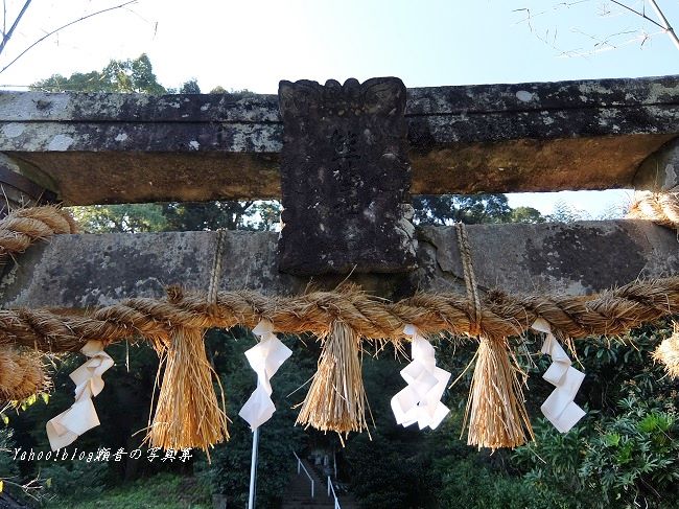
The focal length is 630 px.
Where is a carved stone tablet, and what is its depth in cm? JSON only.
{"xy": [345, 178], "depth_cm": 236.3}
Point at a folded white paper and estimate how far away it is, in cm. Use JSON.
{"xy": [561, 380], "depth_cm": 221.1}
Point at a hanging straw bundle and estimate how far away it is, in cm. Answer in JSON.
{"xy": [187, 396], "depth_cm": 215.4}
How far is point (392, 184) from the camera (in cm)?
234.9
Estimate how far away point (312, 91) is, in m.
2.42
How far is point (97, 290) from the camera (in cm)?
233.4
